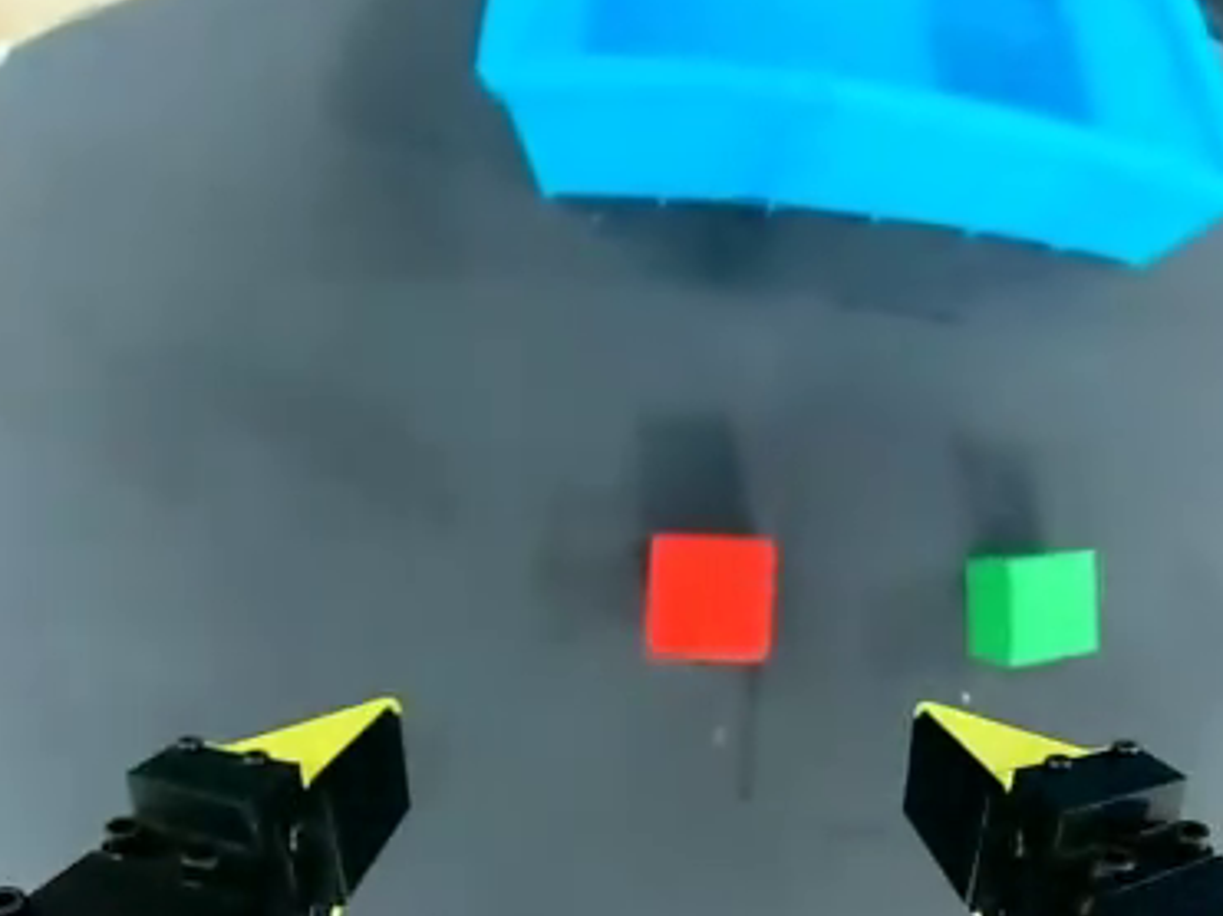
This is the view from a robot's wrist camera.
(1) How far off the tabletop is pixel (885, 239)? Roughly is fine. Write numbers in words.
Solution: Zero centimetres.
